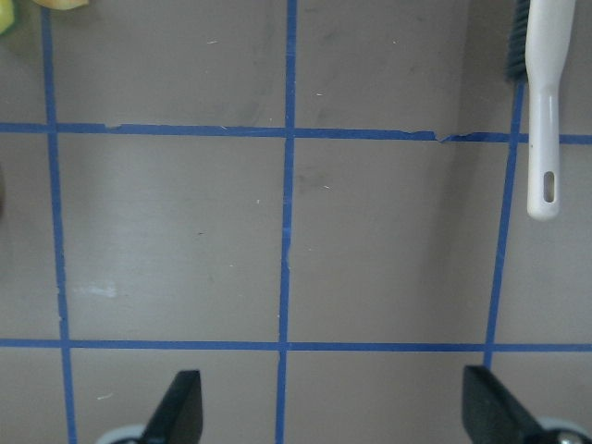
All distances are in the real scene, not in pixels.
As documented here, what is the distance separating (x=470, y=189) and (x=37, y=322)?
49.7cm

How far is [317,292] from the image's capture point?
47.8 centimetres

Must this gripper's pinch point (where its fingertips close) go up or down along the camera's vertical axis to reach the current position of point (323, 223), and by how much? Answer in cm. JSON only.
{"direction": "up", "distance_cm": 5.8}

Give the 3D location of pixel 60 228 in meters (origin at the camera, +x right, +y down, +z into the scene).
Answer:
(-0.253, 0.005, 0.458)

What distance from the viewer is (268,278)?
1.554ft

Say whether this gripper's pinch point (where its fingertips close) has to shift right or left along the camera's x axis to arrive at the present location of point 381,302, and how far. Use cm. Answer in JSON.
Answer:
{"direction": "right", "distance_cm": 8.2}

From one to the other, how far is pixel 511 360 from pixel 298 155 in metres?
0.34

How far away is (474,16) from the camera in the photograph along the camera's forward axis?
0.43 meters

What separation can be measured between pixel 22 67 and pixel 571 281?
0.63 m

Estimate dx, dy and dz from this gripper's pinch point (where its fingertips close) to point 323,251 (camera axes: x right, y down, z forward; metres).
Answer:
(0.016, -0.027, 0.309)

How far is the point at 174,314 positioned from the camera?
478 mm

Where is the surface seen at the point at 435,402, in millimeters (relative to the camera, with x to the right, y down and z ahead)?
(163, 212, 505)

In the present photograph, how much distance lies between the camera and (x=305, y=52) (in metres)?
0.43

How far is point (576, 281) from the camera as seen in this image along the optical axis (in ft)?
1.58

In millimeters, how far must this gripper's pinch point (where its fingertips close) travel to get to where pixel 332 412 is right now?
382

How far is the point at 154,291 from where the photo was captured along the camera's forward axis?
1.553 feet

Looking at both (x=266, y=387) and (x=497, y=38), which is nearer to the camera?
(x=497, y=38)

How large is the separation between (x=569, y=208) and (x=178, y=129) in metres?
0.43

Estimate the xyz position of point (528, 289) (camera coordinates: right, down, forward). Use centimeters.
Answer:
(26.1, 7.4, 48.3)

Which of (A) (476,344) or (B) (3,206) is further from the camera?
(A) (476,344)

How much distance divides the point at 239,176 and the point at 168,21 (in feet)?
0.55

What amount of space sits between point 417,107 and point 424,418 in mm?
358

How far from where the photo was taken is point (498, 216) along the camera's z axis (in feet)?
1.53

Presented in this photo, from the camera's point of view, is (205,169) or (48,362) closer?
(205,169)

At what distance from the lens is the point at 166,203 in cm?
45.6
